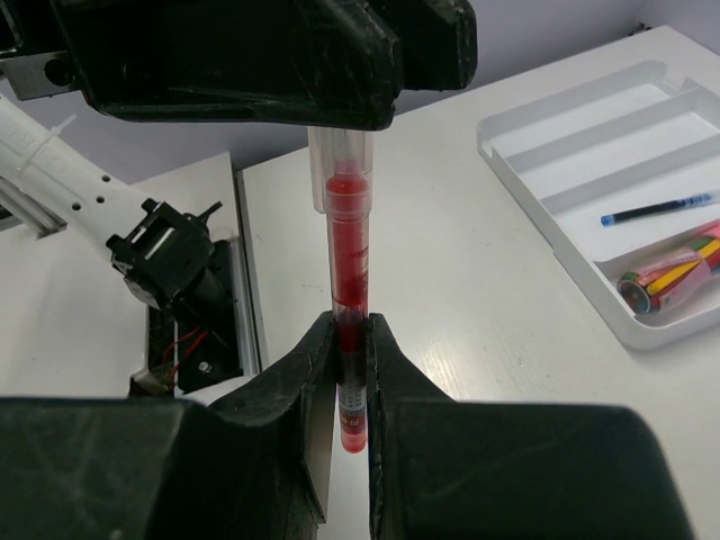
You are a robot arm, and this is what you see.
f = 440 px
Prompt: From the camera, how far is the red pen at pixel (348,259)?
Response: I'd estimate 11.0 centimetres.

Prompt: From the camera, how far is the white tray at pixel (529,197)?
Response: I'd estimate 49.1 centimetres.

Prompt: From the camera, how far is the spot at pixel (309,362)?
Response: I'd estimate 9.8 centimetres.

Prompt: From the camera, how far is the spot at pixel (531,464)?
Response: I'd estimate 3.1 centimetres.

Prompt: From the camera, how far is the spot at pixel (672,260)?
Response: I'd estimate 39.1 centimetres.

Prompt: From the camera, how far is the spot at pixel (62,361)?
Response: I'd estimate 52.3 centimetres.

